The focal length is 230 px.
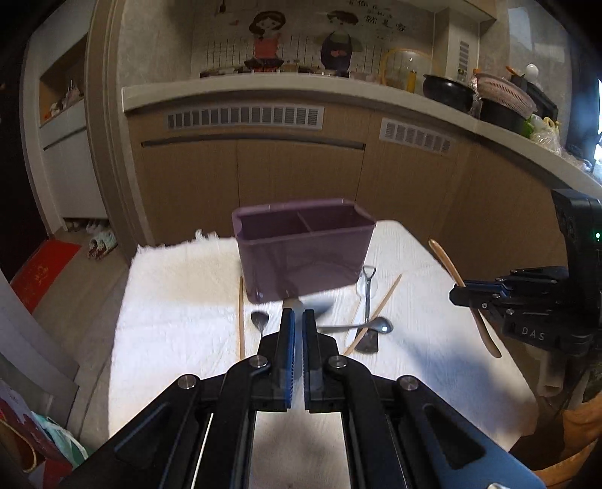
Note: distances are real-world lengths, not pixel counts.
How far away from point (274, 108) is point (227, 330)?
2.253 ft

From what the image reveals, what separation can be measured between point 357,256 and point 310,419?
0.226 meters

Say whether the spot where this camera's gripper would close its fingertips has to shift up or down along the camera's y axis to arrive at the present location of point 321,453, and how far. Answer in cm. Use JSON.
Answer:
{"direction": "down", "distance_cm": 16.9}

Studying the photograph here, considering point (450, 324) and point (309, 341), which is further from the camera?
point (450, 324)

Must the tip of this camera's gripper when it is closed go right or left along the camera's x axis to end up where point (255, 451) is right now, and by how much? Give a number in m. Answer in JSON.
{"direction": "left", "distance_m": 0.045}

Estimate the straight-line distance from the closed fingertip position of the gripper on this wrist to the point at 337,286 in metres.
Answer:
0.232

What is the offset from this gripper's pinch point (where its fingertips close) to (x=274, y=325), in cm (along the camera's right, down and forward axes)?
(-3.4, 5.8, 16.8)

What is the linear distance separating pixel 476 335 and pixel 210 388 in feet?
1.337

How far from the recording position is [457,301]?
179 mm

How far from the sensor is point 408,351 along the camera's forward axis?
27.6 centimetres

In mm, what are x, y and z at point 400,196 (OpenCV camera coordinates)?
(385, -225, 808)

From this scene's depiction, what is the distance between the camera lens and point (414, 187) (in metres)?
0.777

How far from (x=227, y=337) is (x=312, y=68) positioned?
4.330 feet

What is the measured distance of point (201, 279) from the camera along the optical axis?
1.153 ft

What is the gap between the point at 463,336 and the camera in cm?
29.0

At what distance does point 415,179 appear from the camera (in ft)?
2.484

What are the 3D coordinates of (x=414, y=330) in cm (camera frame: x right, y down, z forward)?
(17.0, 11.1, 30.2)

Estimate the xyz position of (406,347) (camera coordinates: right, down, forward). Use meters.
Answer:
(0.149, 0.127, 0.281)

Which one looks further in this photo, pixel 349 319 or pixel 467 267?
pixel 467 267

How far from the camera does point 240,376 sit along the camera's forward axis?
6.4 cm

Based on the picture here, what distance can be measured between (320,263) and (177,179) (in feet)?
2.685

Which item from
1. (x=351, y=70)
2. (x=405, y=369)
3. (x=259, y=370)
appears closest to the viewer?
(x=259, y=370)

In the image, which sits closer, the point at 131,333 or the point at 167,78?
the point at 131,333

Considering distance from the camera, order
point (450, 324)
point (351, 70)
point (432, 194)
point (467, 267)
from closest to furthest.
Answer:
1. point (450, 324)
2. point (467, 267)
3. point (432, 194)
4. point (351, 70)

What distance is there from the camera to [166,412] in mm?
46

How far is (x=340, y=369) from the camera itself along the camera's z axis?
0.249 feet

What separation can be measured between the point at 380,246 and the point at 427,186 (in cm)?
51.3
